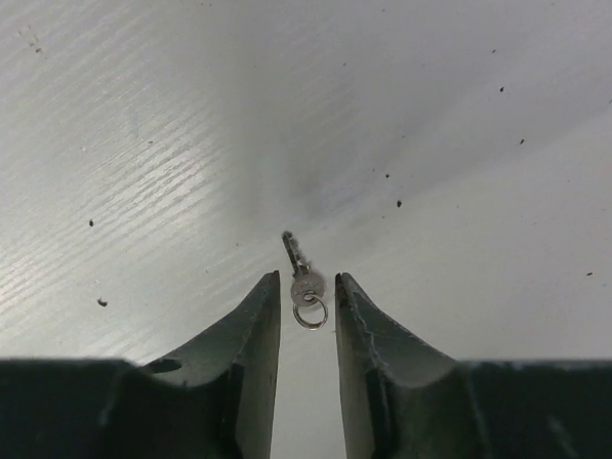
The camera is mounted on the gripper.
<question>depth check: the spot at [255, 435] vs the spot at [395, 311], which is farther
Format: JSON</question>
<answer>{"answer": "spot at [395, 311]"}</answer>
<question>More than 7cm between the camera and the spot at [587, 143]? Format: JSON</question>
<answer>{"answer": true}</answer>
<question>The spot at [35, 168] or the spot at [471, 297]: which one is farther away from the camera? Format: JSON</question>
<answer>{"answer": "spot at [471, 297]"}</answer>
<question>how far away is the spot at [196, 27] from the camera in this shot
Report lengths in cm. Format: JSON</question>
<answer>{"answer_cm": 13.1}</answer>
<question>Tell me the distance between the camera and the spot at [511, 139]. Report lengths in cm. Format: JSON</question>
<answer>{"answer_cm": 16.0}</answer>
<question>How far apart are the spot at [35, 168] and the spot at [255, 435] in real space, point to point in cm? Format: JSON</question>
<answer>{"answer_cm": 11.8}</answer>
